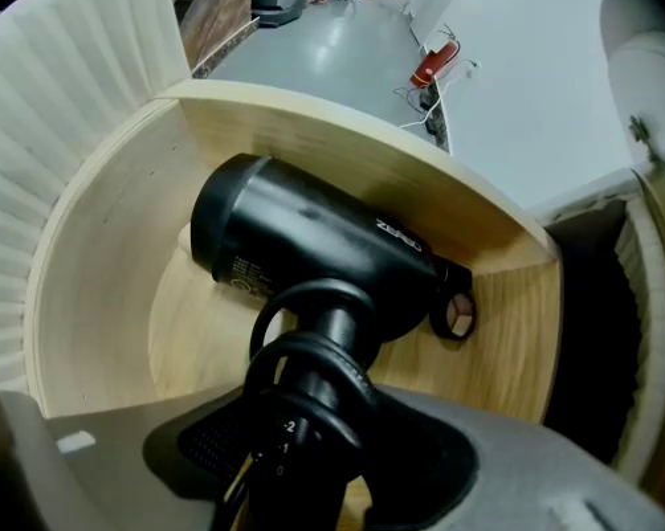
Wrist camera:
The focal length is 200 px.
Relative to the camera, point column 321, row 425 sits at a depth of 64 mm.
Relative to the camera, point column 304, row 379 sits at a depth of 78 mm.
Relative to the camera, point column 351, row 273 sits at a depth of 103 mm.
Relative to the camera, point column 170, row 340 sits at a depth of 127 mm.
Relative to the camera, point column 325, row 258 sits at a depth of 100 mm.
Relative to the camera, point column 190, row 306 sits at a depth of 137 mm.
